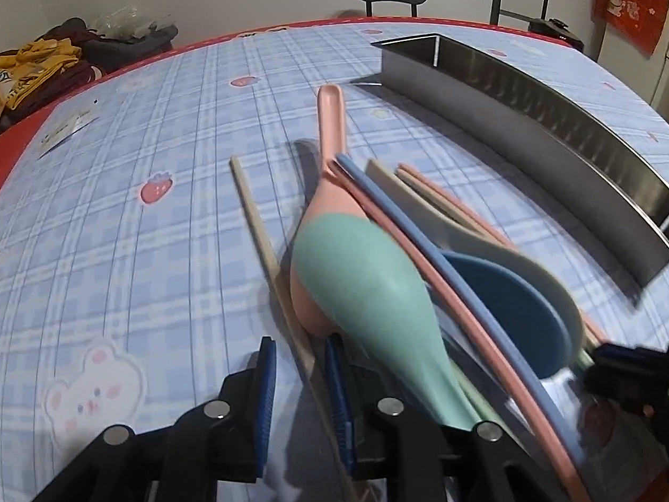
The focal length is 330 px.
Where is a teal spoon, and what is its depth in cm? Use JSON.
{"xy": [364, 282], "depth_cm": 10.3}
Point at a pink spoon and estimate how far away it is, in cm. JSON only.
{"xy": [331, 199], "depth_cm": 14.2}
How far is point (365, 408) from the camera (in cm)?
7.9
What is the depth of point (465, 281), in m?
0.11
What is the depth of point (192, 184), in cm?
20.1
